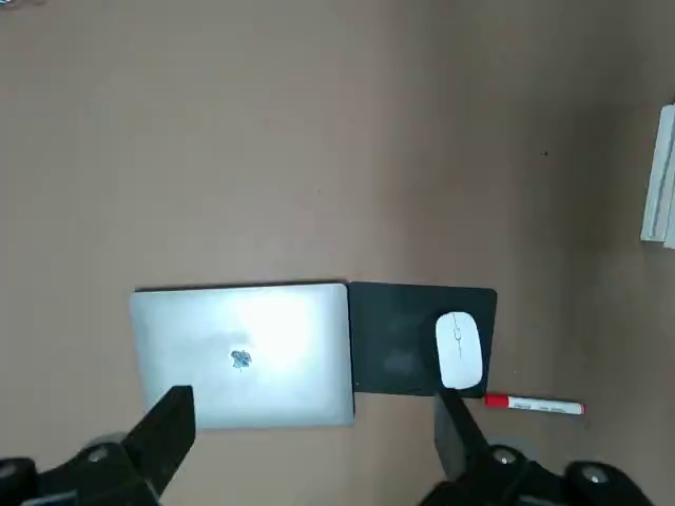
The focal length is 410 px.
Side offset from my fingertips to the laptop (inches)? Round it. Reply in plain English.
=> With respect to the gripper tips, the lateral displacement of the laptop is 4in left.
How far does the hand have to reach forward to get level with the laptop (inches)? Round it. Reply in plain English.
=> Ignoring sideways offset, the laptop is ahead of the fingertips along the approach axis by 16in.
